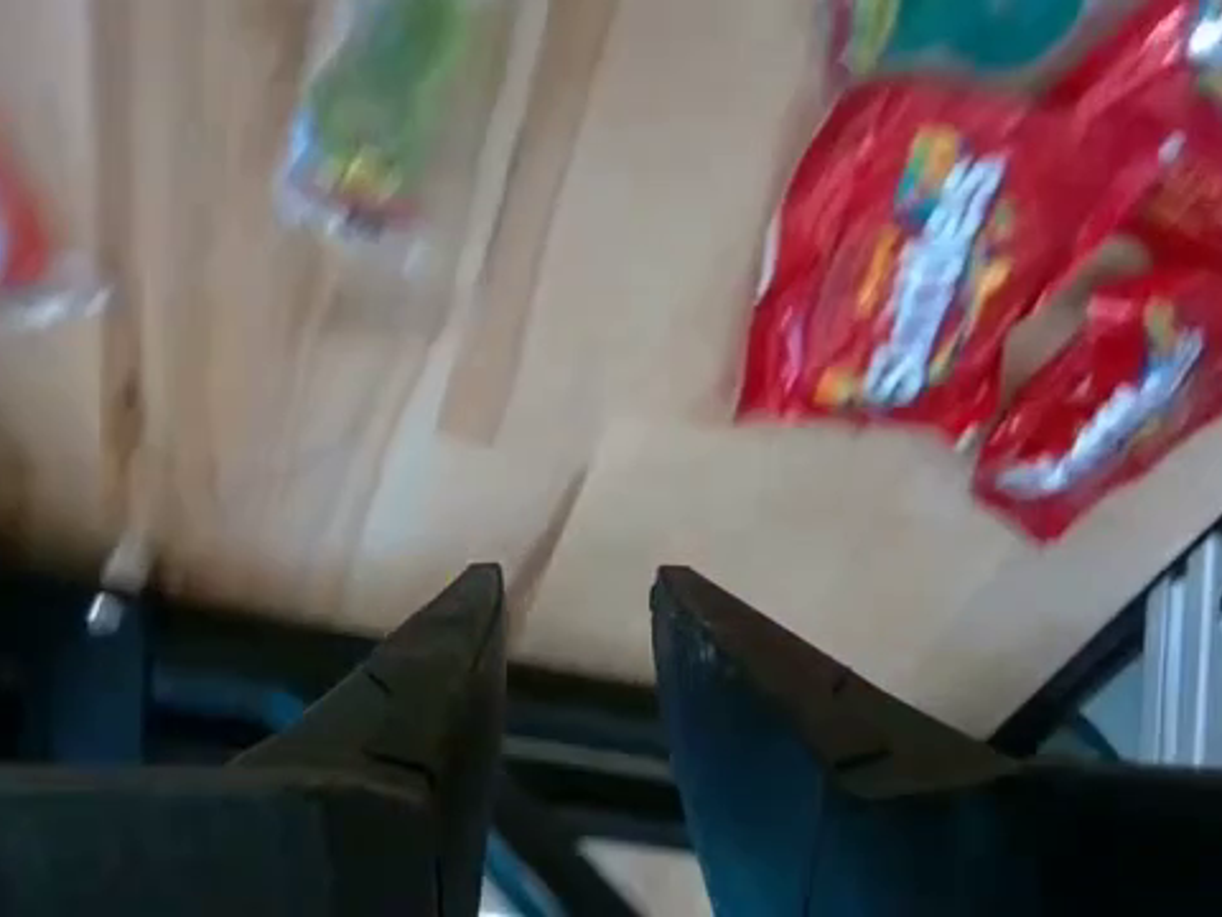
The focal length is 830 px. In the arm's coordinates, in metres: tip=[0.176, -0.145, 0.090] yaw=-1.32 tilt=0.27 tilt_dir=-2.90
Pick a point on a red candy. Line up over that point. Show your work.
Red candy: pixel (1182, 352)
Where the gripper would land: (557, 288)
Error right in the image ~ 0.146 m
Error up in the image ~ -0.011 m
Image right, in the arm's axes = (cos(yaw), sin(yaw)) = (cos(-1.32), sin(-1.32)) = (0.248, -0.969)
Image up, in the arm's axes = (-sin(yaw), cos(yaw)) = (0.969, 0.248)
Move = error right * image right + error up * image up = 0.146 * (0.248, -0.969) + (-0.011) * (0.969, 0.248) = (0.026, -0.144) m
Goal = tip + move = (0.176, -0.145) + (0.026, -0.144) = (0.202, -0.289) m
Length of the move = sqrt(0.026**2 + (-0.144)**2) = 0.146 m
Lined up before moving (within 0.02 m)? 0.146 >= 0.02, so no
